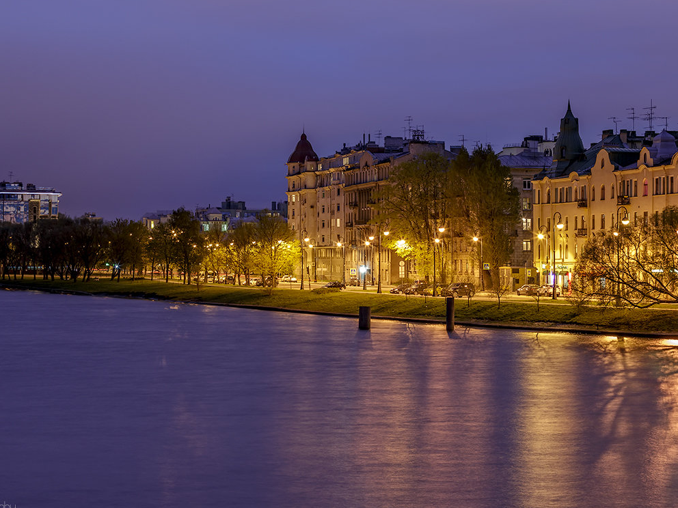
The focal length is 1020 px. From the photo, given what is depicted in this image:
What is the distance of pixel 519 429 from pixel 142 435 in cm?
1051

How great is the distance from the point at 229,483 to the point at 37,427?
31.8 ft

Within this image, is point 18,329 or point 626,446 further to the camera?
point 18,329

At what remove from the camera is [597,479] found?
22.1m

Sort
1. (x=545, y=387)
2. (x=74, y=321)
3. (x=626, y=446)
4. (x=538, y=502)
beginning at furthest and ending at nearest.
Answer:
1. (x=74, y=321)
2. (x=545, y=387)
3. (x=626, y=446)
4. (x=538, y=502)

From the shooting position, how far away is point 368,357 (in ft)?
163

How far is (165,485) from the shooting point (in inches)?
859

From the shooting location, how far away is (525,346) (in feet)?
180

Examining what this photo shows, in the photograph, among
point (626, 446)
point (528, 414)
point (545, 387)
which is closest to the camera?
point (626, 446)

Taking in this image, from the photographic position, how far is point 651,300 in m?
64.0

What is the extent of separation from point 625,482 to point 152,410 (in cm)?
1645

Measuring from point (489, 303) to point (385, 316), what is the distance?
28.2ft

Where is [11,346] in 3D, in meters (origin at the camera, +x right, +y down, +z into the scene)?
(-18.36, 5.20, 57.20)

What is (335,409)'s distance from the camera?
108 ft

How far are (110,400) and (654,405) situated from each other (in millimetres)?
18372

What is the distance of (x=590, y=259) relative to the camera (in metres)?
63.4

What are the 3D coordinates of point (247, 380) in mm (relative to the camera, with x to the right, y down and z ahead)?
(-3708, 5116, 40991)

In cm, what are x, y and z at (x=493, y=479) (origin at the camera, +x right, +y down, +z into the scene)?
(338, 493, 2212)

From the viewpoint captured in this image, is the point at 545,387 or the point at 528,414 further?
the point at 545,387

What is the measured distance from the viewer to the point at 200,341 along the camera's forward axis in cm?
5988

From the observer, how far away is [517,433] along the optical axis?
2790cm

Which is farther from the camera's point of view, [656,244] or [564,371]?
[656,244]

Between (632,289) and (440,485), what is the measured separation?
4310 cm
